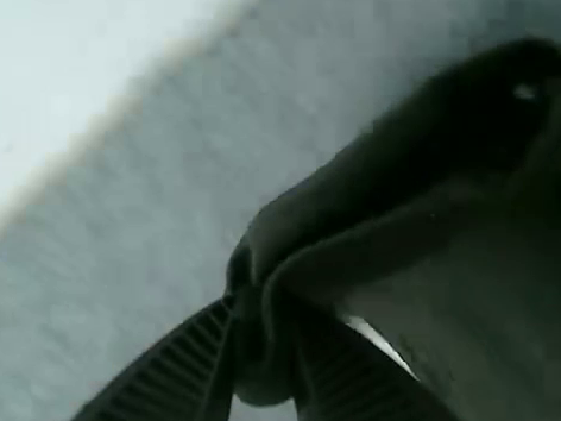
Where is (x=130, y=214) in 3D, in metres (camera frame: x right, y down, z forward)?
(-0.084, 0.002, 0.304)

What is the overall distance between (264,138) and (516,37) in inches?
4.73

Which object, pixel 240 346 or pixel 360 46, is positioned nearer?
pixel 240 346

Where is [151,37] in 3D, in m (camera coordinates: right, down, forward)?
(-0.073, -0.099, 0.309)

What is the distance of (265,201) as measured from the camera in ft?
0.858

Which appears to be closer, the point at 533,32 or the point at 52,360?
the point at 533,32

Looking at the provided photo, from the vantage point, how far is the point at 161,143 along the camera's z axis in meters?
0.299

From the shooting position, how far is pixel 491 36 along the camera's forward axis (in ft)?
0.719

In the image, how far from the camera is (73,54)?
31.9cm

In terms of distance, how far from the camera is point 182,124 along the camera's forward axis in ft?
0.964

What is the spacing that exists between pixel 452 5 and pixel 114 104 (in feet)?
0.643

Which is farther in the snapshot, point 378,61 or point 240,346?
point 378,61

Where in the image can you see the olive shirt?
(416,232)

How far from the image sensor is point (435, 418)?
0.086 meters

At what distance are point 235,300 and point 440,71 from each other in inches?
5.96

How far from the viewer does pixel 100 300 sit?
30.7cm

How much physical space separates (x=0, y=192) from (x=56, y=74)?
0.089 metres

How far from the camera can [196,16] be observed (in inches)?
11.74
